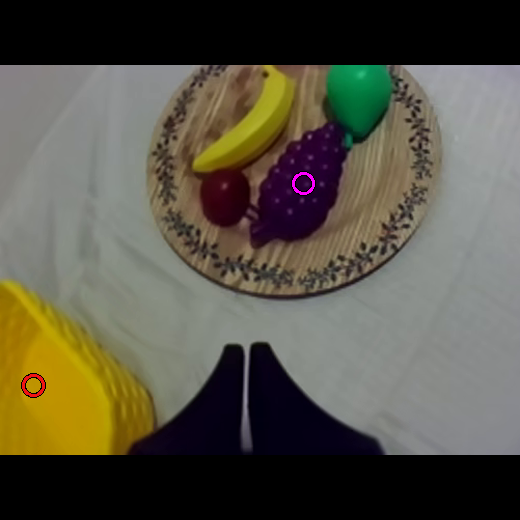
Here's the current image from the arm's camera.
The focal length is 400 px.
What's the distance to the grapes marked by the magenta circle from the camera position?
Maybe 37.3cm.
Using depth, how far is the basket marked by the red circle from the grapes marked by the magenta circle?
40.1cm or so.
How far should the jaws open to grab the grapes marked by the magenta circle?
Looks like 7.1cm.
